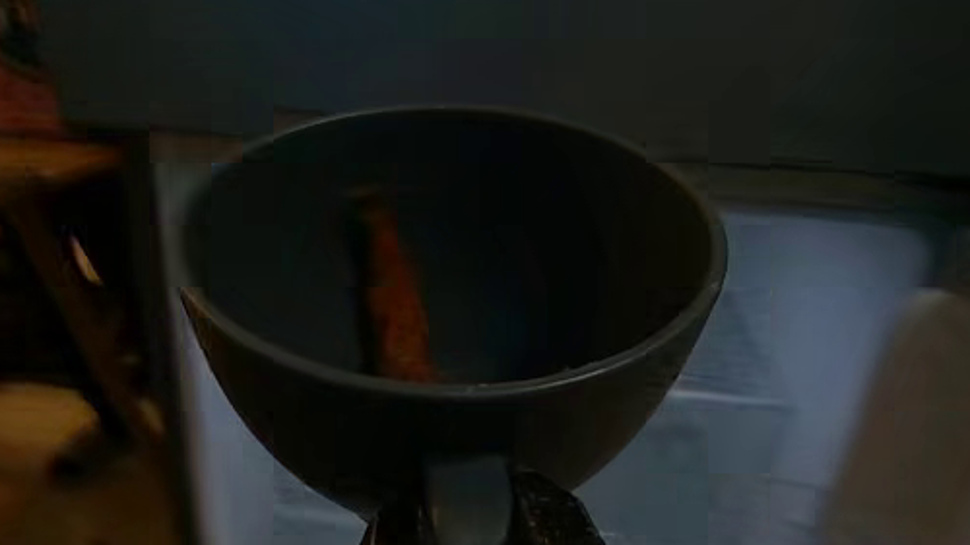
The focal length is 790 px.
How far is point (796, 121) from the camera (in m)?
0.364
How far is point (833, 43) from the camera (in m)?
0.347
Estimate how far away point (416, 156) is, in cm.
16.7
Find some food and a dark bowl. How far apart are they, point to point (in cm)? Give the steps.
Food: pixel (394, 330), depth ≈ 15.0 cm
Dark bowl: pixel (573, 262), depth ≈ 16.6 cm
Difference in the image plane ≈ 4.1 cm
Depth difference = 16.6 - 15.0 = 1.6 cm
Distance = √(difference in the image plane² + depth difference²) = √(4.1² + 1.6²) = 4.4 cm
